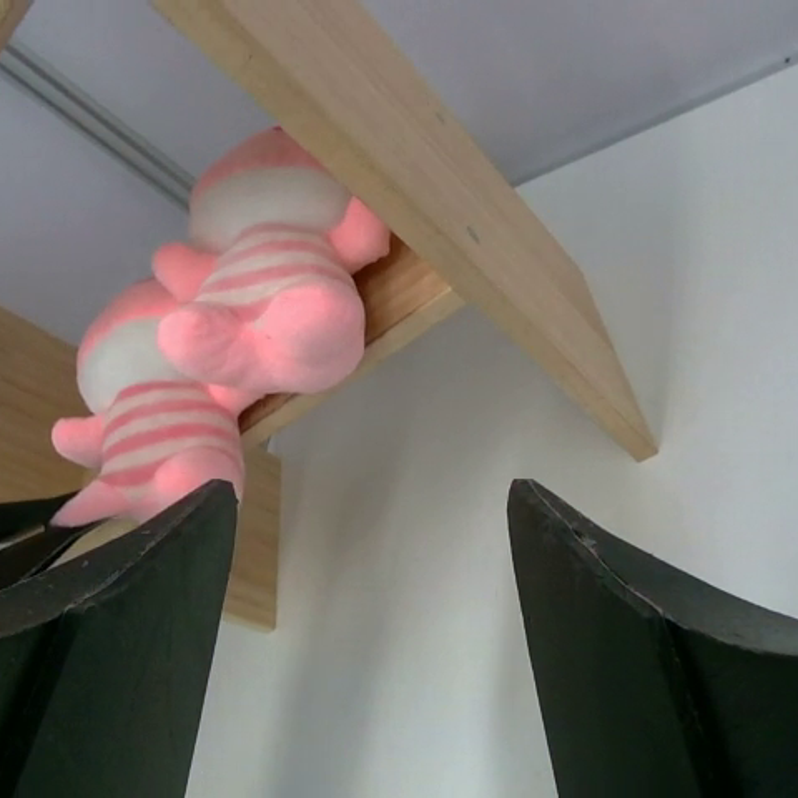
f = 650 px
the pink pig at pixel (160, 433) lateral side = left
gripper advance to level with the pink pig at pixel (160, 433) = 12.5 centimeters
